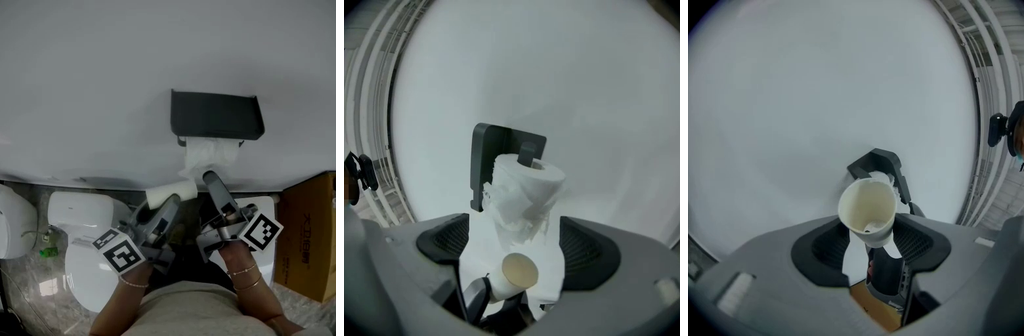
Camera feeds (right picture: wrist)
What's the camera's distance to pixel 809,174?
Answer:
25 cm
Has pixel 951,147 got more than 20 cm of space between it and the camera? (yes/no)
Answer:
yes
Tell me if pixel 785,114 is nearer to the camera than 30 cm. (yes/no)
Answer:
yes
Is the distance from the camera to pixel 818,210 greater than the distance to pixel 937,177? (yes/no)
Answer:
no
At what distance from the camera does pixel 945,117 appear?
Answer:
38 cm
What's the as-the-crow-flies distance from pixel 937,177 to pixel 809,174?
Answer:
66 cm
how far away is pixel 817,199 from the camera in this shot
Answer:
28 cm
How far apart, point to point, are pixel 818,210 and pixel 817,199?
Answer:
4 cm
